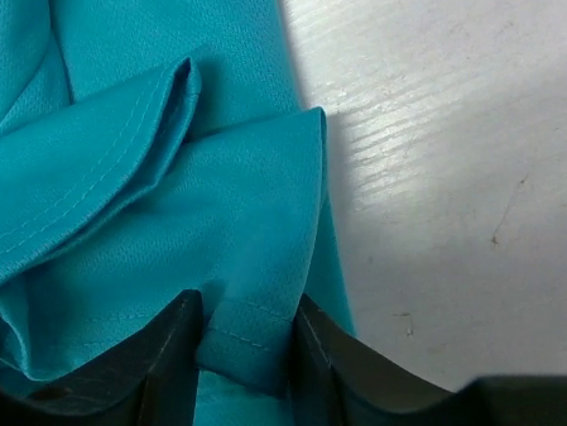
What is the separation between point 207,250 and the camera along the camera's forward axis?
0.155 meters

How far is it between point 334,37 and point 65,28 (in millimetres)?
100

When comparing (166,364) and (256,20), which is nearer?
(166,364)

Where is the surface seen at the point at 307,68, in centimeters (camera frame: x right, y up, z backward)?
(0.7, 4.4, -15.3)

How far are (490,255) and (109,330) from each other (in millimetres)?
121

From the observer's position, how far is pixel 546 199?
0.454ft

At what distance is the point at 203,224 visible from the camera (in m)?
0.155

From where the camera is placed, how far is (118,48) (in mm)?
171

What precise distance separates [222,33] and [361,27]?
0.042 m

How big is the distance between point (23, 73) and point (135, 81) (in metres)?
0.046

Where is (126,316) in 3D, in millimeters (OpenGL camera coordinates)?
(-52, -34, -160)

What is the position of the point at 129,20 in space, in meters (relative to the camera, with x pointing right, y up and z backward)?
(-0.053, 0.066, -0.168)

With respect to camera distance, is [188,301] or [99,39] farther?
[99,39]

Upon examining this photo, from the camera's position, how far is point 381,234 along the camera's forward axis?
5.97 inches

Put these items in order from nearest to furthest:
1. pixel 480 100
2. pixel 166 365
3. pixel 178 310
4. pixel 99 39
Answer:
pixel 166 365 < pixel 178 310 < pixel 480 100 < pixel 99 39

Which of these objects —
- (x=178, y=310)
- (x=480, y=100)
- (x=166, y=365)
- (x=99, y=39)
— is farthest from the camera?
(x=99, y=39)

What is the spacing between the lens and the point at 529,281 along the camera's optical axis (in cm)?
14.1

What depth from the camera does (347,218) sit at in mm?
154

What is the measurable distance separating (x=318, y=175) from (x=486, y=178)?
4.6 cm

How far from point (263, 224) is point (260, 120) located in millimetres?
34

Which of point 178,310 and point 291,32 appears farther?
point 291,32

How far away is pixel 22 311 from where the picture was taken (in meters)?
0.147

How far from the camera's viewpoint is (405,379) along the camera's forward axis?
0.080 m
